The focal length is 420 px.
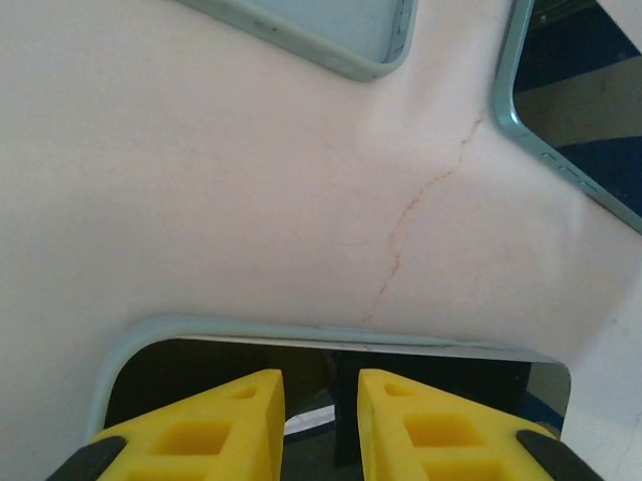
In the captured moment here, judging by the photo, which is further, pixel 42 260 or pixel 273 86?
pixel 273 86

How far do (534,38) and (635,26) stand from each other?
9.9cm

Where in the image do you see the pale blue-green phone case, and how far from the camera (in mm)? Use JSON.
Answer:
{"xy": [313, 10], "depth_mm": 117}

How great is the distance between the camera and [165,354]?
0.090 meters

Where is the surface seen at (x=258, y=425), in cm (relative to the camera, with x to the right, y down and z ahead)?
(-1.0, 3.0, 6.8)

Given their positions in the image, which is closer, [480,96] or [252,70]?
[252,70]

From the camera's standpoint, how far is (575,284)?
179 mm

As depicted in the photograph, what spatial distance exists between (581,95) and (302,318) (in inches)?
5.67

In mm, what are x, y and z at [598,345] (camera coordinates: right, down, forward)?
(122, 46, 187)

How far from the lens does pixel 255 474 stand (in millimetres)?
61

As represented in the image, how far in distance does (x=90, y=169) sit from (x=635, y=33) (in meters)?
0.251

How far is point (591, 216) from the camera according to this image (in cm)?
18.6

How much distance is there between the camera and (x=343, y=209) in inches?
4.83

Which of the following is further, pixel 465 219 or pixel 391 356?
pixel 465 219

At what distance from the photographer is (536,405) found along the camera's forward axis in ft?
0.481

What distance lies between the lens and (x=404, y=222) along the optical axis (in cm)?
13.4

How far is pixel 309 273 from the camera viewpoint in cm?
11.7

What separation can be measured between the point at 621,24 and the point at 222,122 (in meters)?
0.207
